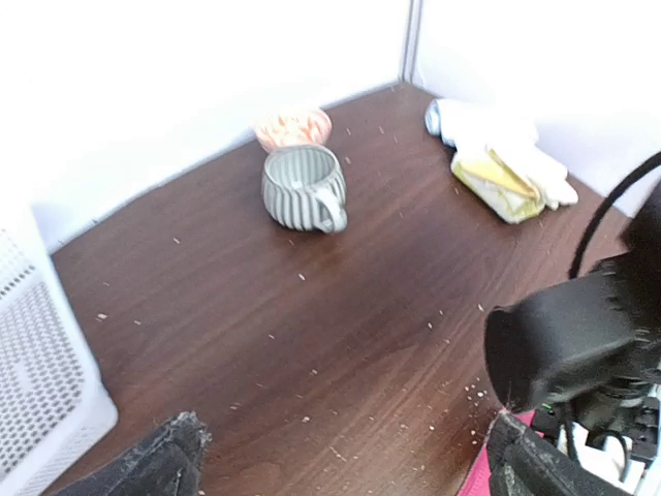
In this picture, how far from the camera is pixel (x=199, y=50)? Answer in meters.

0.428 meters.

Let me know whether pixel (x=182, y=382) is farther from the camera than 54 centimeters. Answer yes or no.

No.

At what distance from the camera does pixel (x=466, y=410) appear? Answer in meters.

0.299 meters.

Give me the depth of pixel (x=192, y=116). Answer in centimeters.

48.9 centimeters.

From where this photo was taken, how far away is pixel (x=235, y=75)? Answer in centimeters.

49.8 centimeters.

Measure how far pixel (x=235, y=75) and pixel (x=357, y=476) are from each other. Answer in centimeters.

57.3 centimeters.

